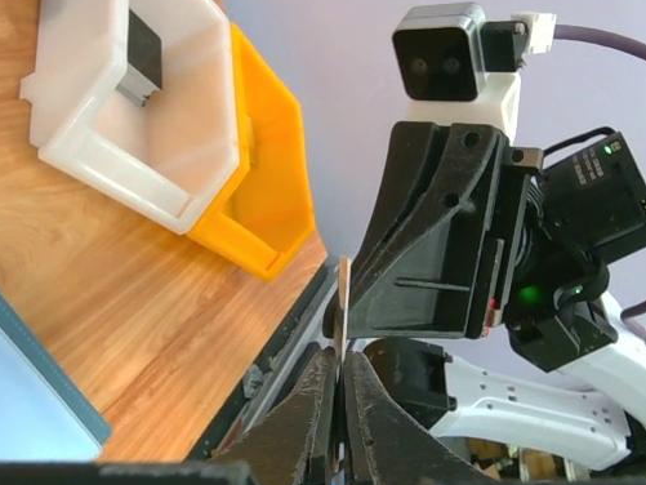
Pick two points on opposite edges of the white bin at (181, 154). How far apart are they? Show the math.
True span ≈ 13.7 cm
Edge pixels: (32, 108), (235, 108)
Span in pixels = 235 - 32 = 203 px
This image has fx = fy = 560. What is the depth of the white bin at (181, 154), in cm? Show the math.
Distance from the camera = focal length · true span / span in pixels = 560 · 13.7 / 203 = 37.8 cm
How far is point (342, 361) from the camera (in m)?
0.134
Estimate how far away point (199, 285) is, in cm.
45.7
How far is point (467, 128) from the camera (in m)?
0.260
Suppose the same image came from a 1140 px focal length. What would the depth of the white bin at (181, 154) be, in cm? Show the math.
Distance from the camera = focal length · true span / span in pixels = 1140 · 13.7 / 203 = 76.9 cm
